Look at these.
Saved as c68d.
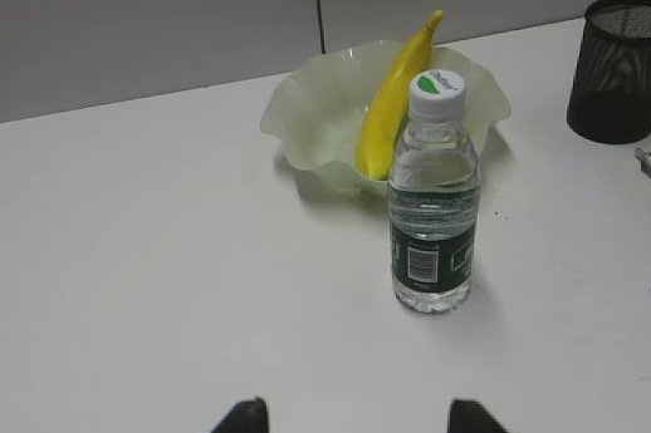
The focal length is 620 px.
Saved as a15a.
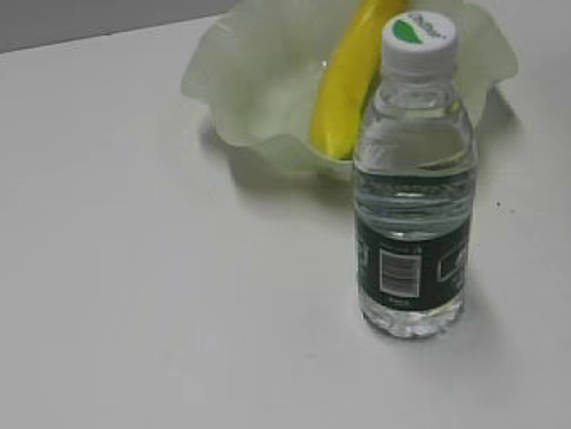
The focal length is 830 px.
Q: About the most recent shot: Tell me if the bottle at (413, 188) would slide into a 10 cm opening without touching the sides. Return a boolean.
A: true
